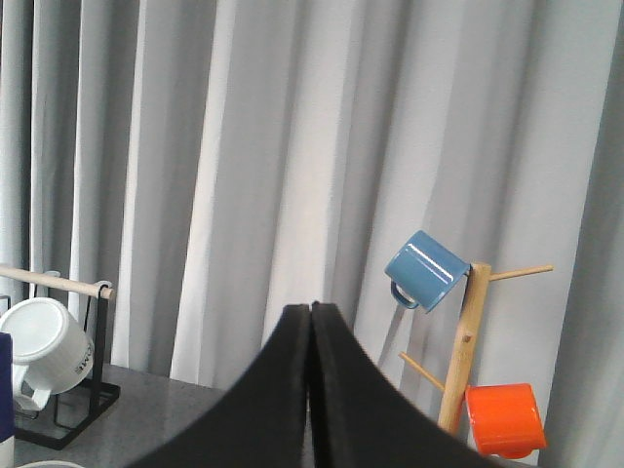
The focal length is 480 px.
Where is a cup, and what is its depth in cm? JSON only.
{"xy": [423, 270], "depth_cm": 51.6}
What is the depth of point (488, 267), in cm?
51.6
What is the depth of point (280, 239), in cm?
71.6
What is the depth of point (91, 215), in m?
0.742
